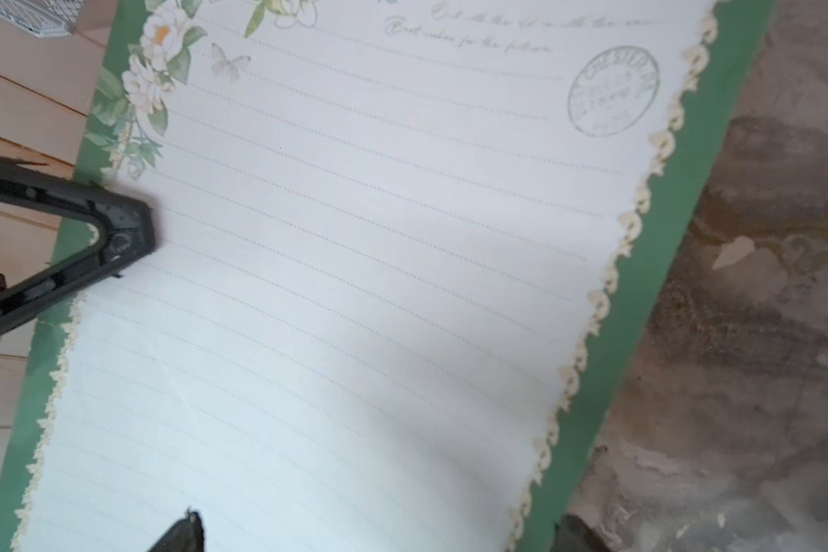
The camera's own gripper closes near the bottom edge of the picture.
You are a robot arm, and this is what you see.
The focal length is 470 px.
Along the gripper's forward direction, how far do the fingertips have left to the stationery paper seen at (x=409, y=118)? 8.3 cm
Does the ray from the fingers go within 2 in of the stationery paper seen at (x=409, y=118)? nope
